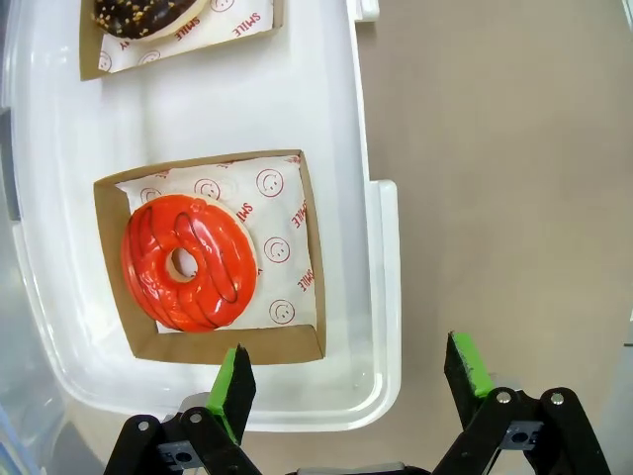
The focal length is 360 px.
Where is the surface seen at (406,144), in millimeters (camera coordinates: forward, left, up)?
(227, -65, 67)

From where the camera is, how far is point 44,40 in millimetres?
180

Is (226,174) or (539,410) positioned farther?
(226,174)

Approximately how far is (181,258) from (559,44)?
34.5 centimetres

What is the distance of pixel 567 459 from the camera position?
63mm

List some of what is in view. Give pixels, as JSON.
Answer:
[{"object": "red donut", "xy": [189, 261]}]

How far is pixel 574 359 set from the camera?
277 millimetres

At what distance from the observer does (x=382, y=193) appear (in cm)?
20.9

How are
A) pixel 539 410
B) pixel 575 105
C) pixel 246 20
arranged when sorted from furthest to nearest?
pixel 575 105
pixel 246 20
pixel 539 410

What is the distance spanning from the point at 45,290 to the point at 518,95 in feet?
1.29

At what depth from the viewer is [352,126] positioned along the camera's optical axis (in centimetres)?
21.2

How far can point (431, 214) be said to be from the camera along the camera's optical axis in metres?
0.24

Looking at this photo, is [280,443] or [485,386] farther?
[280,443]

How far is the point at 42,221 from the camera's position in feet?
0.69

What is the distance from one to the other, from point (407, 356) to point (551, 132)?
0.701 feet

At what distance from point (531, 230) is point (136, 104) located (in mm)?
301

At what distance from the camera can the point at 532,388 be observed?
0.913 ft

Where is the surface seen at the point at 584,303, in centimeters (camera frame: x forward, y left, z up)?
(26.5, -25.9, -5.5)
